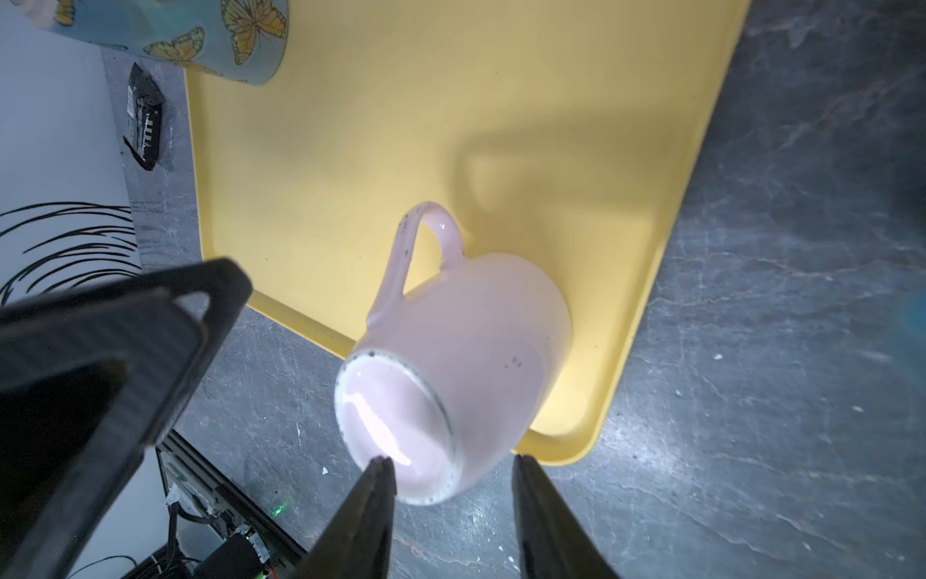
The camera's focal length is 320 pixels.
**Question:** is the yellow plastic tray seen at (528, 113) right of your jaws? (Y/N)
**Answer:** Y

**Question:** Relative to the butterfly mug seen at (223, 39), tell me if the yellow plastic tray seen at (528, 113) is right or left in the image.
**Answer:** right

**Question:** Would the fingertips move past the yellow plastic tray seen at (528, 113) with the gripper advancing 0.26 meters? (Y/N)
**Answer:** Y

